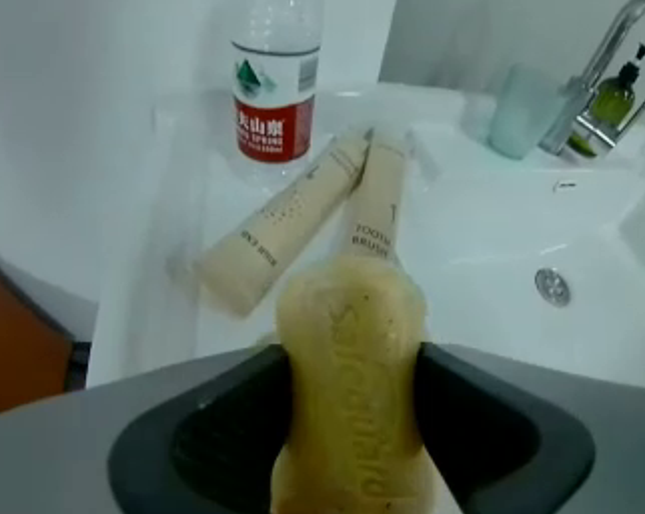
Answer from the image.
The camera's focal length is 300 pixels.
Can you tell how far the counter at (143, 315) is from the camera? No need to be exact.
0.19m.
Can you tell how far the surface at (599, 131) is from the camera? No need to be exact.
0.29m.
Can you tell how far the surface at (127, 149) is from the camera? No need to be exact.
0.36m.
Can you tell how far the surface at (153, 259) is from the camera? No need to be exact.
0.22m.
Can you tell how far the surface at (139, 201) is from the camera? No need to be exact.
0.24m.
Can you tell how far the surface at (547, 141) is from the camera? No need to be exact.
0.35m.
